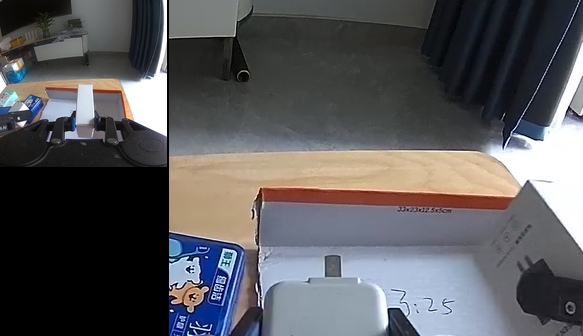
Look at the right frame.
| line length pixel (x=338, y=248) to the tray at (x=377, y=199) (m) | 0.04 |
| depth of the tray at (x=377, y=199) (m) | 0.29 |
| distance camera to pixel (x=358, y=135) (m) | 1.13 |
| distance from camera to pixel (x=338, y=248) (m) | 0.30 |
